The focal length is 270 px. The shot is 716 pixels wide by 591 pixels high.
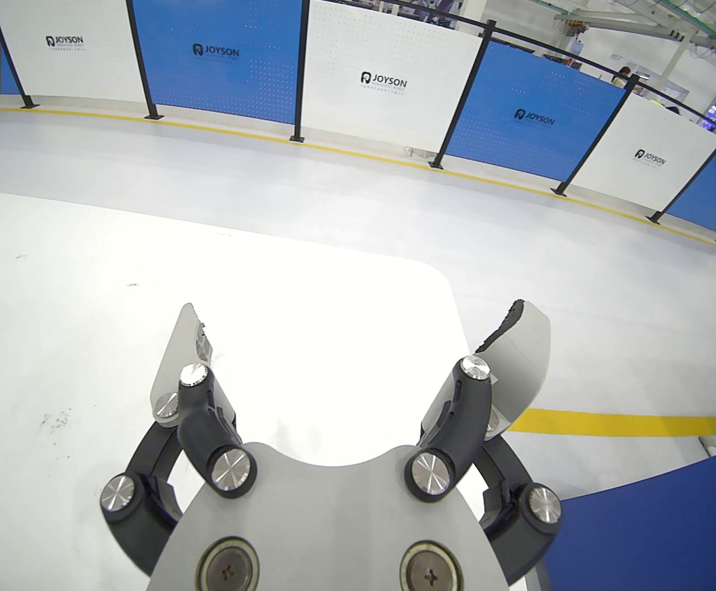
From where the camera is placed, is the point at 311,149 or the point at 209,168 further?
the point at 311,149

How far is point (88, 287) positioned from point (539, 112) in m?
3.288

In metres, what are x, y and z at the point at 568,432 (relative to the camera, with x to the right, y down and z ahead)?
(0.982, 0.574, 1.037)

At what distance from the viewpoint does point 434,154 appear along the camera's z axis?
258.5 centimetres

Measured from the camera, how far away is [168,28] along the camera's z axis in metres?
1.938

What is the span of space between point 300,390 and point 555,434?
130.2 cm

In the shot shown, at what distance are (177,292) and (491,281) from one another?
5.427 ft

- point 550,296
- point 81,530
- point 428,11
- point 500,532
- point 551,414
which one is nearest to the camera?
point 500,532

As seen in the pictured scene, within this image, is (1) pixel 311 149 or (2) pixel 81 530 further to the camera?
(1) pixel 311 149

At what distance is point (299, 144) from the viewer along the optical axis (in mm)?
2421

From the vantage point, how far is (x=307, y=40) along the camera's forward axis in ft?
6.493

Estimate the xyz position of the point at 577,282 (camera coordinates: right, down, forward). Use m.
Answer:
(1.648, -0.090, 1.680)

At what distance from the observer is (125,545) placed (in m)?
0.059

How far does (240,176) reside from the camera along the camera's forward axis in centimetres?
189.9

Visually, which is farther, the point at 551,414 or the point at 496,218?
the point at 496,218

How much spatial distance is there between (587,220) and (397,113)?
2099 millimetres

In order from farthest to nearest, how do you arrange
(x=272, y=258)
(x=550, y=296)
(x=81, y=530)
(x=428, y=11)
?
(x=428, y=11)
(x=550, y=296)
(x=272, y=258)
(x=81, y=530)

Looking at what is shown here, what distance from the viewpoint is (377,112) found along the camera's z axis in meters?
2.323

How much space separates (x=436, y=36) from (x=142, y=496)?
2.897 m

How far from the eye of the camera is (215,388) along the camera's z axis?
0.085m

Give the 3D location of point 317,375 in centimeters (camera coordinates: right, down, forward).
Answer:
(-2.1, 8.6, 28.6)

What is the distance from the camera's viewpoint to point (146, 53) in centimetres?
206.0

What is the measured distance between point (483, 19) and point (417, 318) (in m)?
3.002
